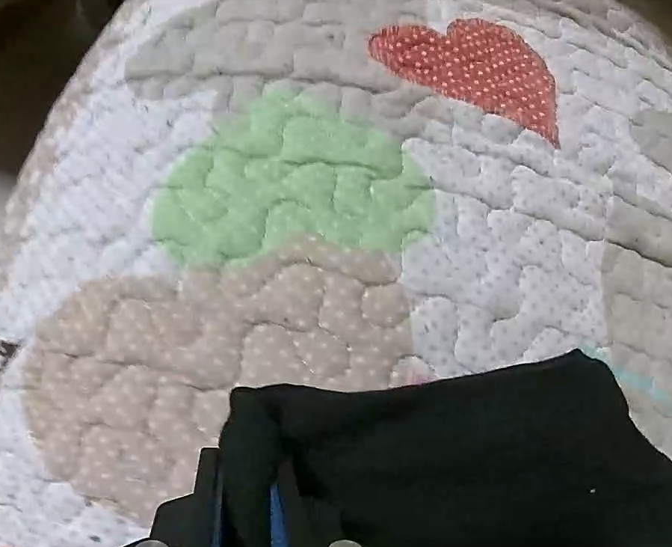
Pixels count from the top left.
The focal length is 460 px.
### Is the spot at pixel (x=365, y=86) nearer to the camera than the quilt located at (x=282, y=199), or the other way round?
the quilt located at (x=282, y=199)

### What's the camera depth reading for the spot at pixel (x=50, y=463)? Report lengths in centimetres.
12.2 centimeters

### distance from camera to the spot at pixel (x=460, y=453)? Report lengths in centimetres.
12.5 centimeters

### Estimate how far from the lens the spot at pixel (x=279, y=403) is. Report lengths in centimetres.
12.7 centimeters

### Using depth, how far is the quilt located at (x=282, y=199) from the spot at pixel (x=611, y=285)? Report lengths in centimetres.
13.7 centimeters

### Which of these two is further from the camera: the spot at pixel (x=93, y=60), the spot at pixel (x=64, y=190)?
the spot at pixel (x=93, y=60)

